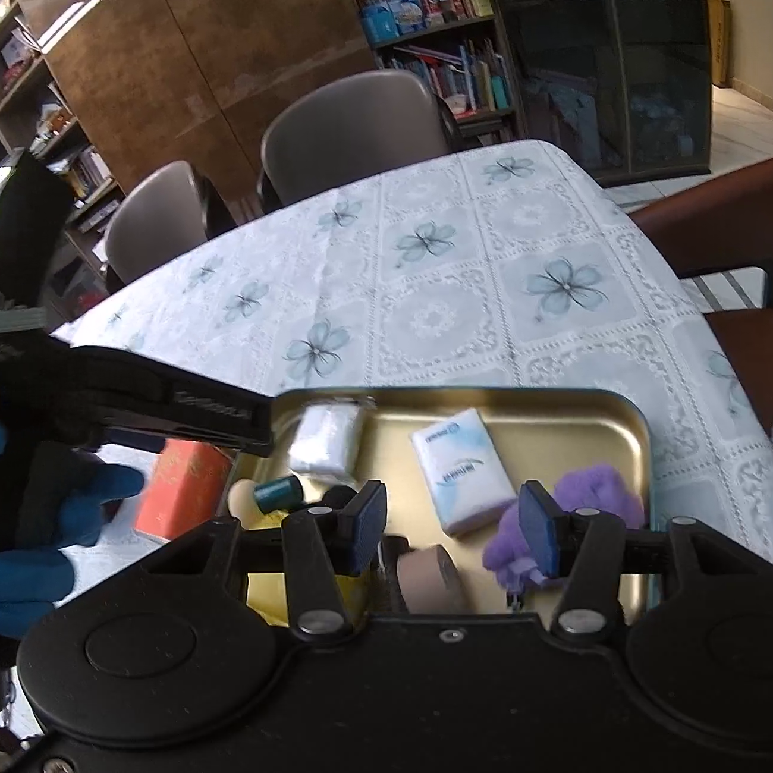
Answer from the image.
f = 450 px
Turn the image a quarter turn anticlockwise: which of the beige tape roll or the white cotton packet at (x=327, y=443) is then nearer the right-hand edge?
The beige tape roll.
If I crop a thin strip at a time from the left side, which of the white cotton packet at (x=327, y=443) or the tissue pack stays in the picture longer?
The tissue pack.
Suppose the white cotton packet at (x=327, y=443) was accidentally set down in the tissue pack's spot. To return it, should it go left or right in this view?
Left.
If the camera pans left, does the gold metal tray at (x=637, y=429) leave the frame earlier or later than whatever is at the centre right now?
Earlier.
